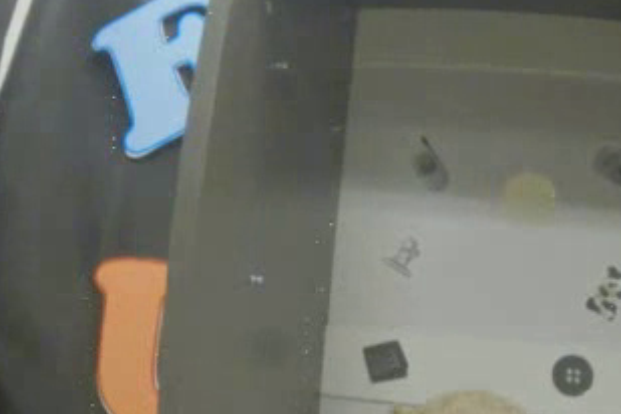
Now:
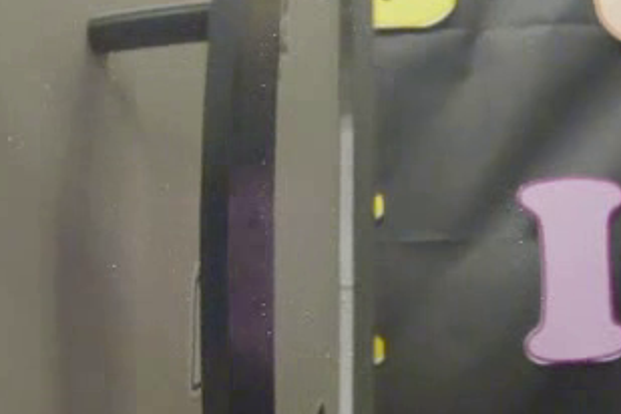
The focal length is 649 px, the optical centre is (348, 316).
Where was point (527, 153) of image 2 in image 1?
out of view
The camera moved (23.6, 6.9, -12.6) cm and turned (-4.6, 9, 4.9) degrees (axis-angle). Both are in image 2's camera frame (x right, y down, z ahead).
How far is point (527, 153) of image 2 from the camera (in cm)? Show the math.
Same point in image 1: out of view, so can't triangulate
Depth ≈ 87.9 cm
